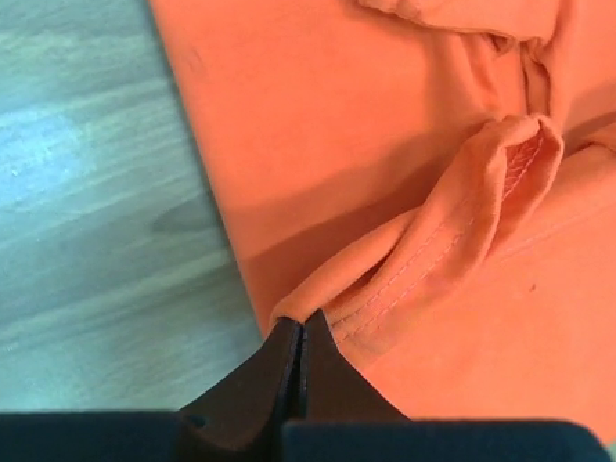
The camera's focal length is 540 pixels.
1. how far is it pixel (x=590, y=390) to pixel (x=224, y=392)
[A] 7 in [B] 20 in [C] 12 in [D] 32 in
A
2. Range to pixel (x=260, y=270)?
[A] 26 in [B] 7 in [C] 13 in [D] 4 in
B
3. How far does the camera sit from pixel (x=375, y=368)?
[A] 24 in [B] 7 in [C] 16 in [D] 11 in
B
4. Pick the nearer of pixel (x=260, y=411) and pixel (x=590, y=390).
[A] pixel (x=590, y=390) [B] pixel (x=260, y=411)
B
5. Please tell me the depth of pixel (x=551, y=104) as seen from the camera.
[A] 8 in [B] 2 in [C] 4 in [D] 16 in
A
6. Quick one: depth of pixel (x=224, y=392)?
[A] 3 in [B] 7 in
A
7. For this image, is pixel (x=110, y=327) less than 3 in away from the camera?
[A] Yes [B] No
B
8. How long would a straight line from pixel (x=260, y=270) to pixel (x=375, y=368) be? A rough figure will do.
2 in.
